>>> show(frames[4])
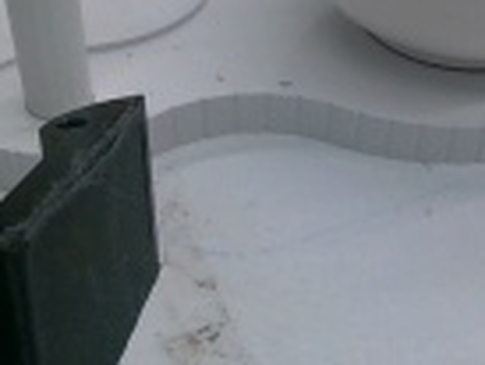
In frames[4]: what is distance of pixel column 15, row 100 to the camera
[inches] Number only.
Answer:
9.9
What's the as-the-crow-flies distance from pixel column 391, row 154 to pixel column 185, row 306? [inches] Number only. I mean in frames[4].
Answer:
3.4
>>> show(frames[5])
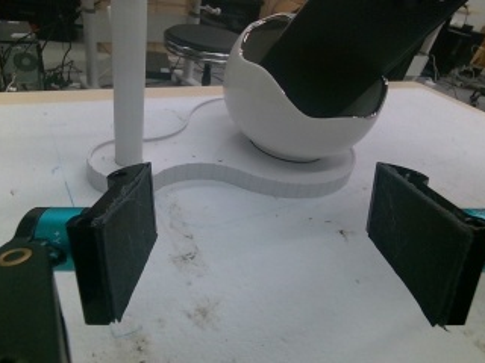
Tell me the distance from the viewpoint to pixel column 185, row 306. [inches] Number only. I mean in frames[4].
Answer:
8.1
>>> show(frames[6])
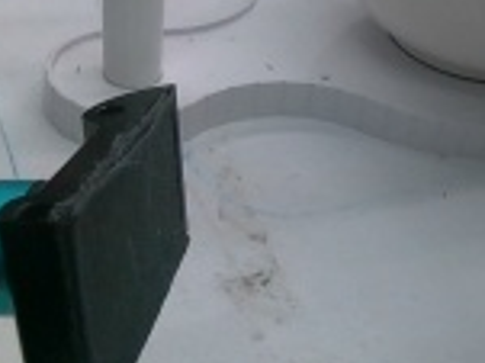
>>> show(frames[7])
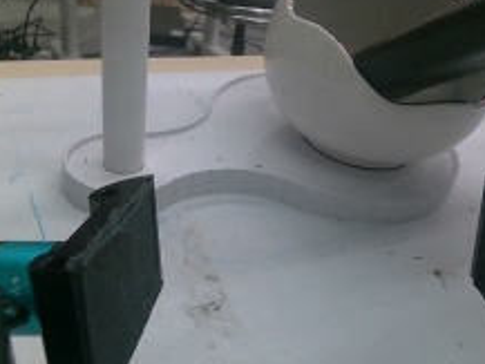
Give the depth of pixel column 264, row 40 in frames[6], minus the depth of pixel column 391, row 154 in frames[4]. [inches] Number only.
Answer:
1.5
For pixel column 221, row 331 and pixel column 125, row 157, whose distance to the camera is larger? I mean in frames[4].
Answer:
pixel column 221, row 331
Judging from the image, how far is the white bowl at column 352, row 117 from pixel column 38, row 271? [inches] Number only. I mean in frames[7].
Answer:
7.9
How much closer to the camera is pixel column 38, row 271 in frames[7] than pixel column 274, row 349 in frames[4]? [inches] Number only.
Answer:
4.9
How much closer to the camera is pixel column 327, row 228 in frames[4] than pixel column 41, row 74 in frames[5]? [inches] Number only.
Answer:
46.7
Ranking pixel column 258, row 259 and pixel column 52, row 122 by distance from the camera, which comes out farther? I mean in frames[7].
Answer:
pixel column 52, row 122
